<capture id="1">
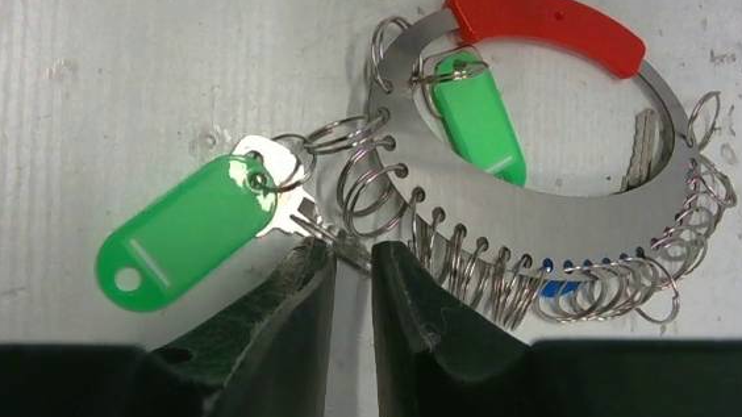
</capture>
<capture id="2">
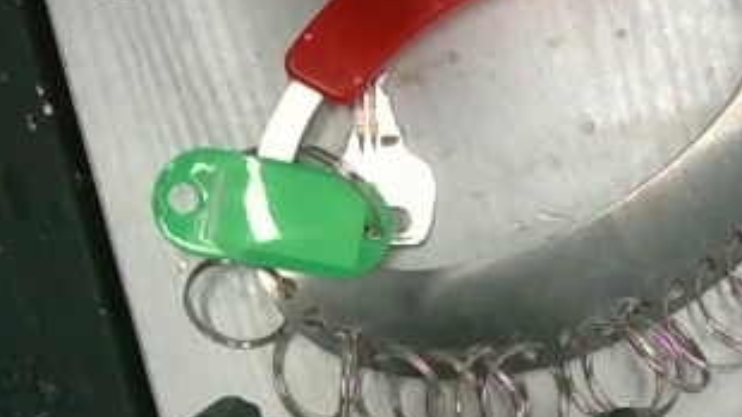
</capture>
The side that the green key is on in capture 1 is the left.
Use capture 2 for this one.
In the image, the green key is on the left.
